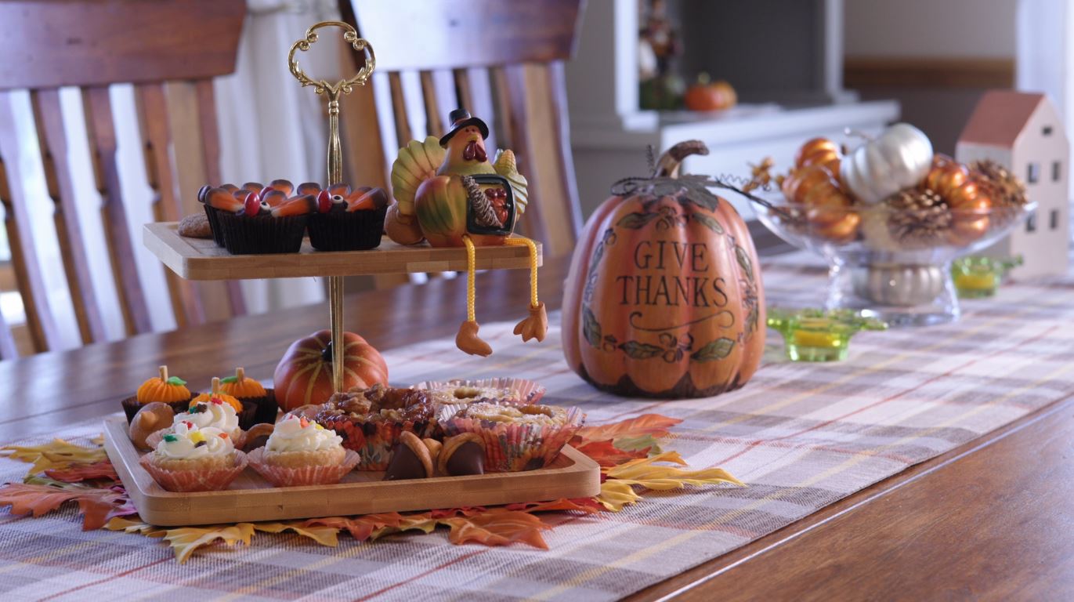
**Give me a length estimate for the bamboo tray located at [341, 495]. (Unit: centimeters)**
Around 30.5 cm

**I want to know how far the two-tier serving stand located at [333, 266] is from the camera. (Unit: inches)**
Around 52.1 in

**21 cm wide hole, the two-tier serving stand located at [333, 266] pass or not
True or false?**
False

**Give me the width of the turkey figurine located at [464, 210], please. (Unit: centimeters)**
Around 9.7 cm

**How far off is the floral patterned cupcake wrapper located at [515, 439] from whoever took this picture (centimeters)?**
Around 135.3 cm

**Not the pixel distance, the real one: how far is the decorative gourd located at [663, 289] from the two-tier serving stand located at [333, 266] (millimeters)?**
Around 431 mm

